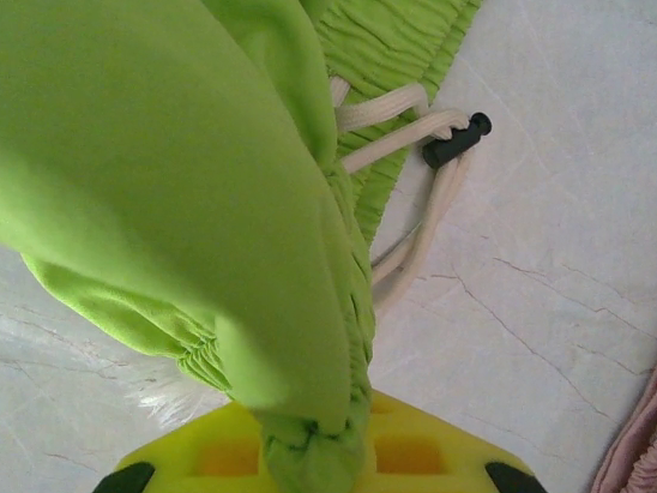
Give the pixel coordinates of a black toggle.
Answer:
(457, 139)

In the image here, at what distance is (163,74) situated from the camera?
0.183 feet

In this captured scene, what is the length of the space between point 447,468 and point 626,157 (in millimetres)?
157

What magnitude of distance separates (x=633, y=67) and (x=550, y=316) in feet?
0.308

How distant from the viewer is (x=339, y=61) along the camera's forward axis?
143 mm

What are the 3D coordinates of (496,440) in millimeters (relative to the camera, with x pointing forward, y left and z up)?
(190, -66, -77)

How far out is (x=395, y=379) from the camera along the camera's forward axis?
177 mm

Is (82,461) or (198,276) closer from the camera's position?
(198,276)

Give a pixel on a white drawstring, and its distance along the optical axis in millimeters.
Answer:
[403,137], 146 millimeters

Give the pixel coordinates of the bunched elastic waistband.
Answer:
(359, 335)

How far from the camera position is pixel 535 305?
0.180 metres

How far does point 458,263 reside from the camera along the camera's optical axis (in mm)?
172

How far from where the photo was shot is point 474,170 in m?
0.166

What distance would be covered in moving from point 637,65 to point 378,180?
0.103 metres

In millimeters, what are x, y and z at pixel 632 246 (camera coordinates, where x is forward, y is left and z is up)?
(182, -115, 0)

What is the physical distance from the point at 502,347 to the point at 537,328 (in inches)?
0.60

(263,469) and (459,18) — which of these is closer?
(263,469)

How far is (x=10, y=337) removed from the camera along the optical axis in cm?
15.1

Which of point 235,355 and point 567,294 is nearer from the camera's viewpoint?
point 235,355

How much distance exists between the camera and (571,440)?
0.196 meters
